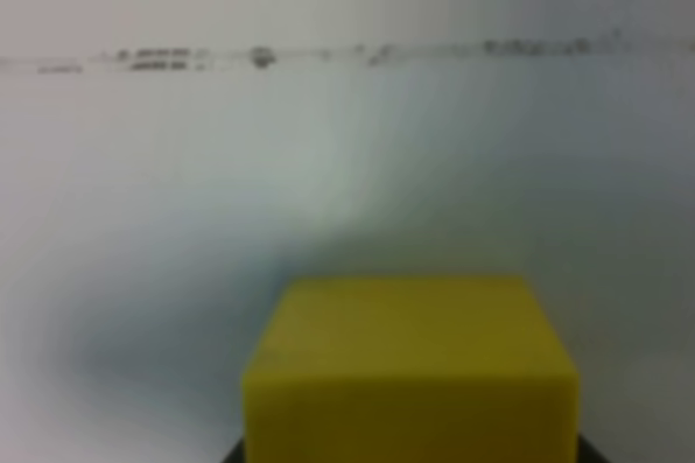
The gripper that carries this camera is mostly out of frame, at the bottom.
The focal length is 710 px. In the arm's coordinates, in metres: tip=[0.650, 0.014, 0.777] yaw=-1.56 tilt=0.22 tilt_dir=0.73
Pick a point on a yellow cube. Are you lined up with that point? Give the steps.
Yellow cube: at (408, 420)
Spot straight below the gripper: (390, 457)
Gap right in the image ≈ 0.004 m
Gap up in the image ≈ 0.019 m
Image right, in the arm's axes = (cos(yaw), sin(yaw)) = (cos(-1.56), sin(-1.56)) = (0.011, -1.000)
Image up, in the arm's axes = (-sin(yaw), cos(yaw)) = (1.000, 0.011)
Move = gap right · image right + gap up · image up = 0.004 · (0.011, -1.000) + 0.019 · (1.000, 0.011) = (0.019, -0.004) m
New position = tip + move = (0.650, 0.014) + (0.019, -0.004) = (0.669, 0.010) m
Distance to move = √(0.019² + (-0.004)²) = 0.019 m
Lined up (within 0.02 m)? 0.019 < 0.02, so yes
